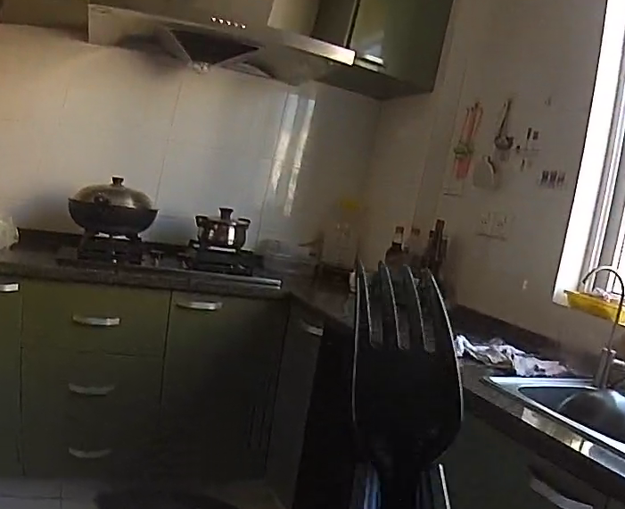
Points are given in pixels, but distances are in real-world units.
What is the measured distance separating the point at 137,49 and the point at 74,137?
1.379 feet

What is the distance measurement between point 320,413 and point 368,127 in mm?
1423

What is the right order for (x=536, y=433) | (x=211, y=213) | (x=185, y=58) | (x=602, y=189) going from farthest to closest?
1. (x=211, y=213)
2. (x=185, y=58)
3. (x=602, y=189)
4. (x=536, y=433)

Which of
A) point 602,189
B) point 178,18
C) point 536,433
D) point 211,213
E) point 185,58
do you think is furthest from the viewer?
point 211,213

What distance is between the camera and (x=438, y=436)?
0.115 m

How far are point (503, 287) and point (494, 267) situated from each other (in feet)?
0.272

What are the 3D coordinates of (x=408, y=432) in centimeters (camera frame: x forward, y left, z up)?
(11.6, -2.1, -3.9)

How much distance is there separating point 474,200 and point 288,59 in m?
0.858

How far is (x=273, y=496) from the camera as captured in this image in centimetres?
185.7

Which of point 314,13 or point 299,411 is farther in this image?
point 314,13

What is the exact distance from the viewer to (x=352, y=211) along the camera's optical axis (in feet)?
7.933

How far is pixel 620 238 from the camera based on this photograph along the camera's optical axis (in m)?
1.446

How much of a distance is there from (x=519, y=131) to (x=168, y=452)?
5.258 feet

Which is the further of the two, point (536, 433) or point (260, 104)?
point (260, 104)

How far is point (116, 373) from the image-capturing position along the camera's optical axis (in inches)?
64.20

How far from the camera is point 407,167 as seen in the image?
7.318 feet

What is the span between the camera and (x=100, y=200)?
5.585 feet

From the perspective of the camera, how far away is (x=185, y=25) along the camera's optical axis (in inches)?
66.85

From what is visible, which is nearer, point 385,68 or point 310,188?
point 385,68

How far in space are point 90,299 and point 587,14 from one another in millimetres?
1797

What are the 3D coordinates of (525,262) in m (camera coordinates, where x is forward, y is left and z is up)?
(1.636, -0.664, -0.012)

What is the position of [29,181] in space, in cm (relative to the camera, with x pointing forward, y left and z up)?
(193.3, 110.3, 31.9)

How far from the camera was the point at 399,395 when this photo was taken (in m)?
0.121
